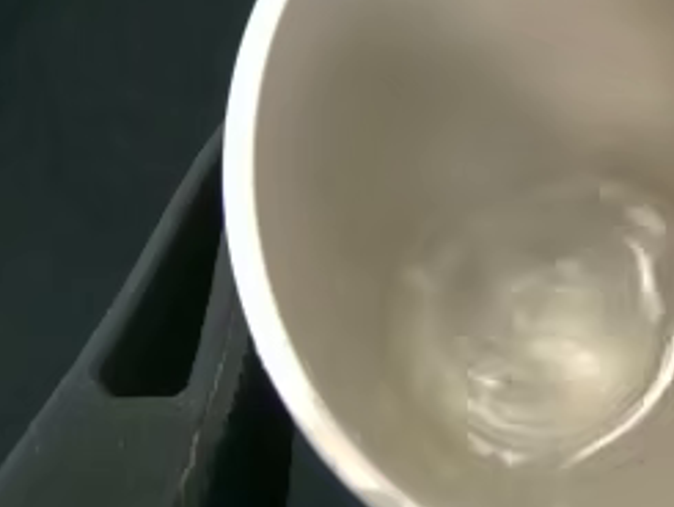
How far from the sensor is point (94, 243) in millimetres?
286

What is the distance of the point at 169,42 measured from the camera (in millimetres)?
301

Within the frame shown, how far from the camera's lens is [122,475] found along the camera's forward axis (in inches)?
3.02

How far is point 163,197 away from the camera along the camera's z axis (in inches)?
11.27

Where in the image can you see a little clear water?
(554, 337)

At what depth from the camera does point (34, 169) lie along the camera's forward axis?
29.8 centimetres

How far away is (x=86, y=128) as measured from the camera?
298 mm

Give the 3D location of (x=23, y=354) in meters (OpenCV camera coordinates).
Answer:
(-0.088, 0.028, 0.280)

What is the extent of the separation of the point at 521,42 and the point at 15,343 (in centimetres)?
21.4

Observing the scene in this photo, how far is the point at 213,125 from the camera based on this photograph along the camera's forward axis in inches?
11.40

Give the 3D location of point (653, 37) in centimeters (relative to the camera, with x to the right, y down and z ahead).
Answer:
(3.9, -2.7, 10.4)

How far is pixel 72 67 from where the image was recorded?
1.003ft

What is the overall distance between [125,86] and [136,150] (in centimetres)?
2.3
